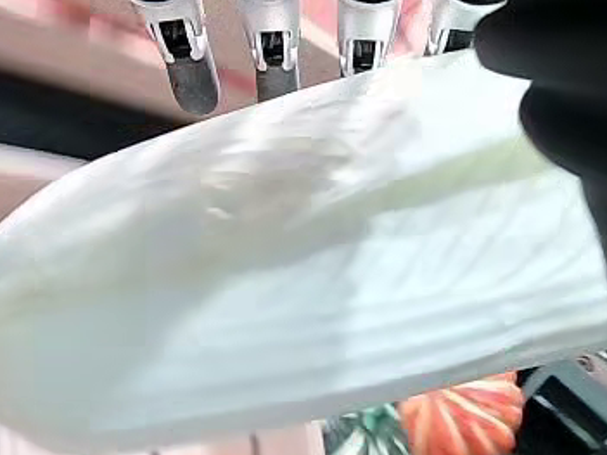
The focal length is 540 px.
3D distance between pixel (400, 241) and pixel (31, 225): 3.0 inches
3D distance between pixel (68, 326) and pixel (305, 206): 2.0 inches
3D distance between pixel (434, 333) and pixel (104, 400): 2.6 inches
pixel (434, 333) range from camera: 4.2 inches
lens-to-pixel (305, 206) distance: 4.2 inches
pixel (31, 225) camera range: 4.6 inches
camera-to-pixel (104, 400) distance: 4.2 inches
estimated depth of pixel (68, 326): 4.2 inches
